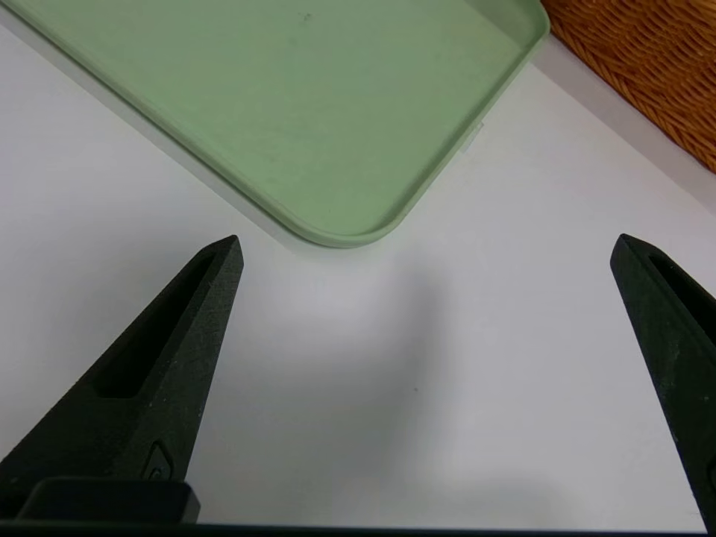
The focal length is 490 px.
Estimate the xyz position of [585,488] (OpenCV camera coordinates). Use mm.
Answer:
(98, 95, 201)

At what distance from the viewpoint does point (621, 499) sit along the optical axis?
0.204m

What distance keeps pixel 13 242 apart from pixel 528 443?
0.211 metres

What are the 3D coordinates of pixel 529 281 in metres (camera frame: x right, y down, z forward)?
(0.086, 0.007, 0.239)

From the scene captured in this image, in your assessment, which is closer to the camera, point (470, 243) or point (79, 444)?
point (79, 444)

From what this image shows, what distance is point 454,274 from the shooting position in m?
0.226

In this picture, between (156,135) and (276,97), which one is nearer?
(156,135)

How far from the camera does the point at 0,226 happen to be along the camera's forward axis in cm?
17.2

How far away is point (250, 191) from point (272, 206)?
0.038ft

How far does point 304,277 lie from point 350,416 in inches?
2.31

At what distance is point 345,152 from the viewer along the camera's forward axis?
23.3cm

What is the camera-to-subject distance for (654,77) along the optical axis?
318 mm

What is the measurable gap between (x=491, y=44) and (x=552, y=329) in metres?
0.192

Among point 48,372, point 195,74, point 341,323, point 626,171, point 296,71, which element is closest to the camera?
point 48,372

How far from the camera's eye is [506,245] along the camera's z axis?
0.244 meters

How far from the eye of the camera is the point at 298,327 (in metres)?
0.191

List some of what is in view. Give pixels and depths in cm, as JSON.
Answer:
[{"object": "green tray", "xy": [320, 112], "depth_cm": 23.8}]

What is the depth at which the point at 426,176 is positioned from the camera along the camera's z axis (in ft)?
0.797
